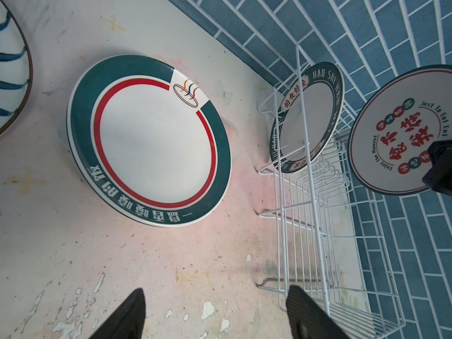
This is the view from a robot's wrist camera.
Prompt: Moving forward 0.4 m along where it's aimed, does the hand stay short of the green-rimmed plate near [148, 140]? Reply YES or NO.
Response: NO.

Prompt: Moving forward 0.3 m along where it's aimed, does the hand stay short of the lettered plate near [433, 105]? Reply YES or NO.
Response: NO.

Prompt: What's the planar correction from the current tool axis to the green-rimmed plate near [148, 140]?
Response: It's 83 mm left and 27 mm up.

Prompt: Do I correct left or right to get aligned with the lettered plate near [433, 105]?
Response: Looks like right.

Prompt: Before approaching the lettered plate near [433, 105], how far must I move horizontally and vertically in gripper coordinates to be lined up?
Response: Shift 343 mm right and 60 mm up.

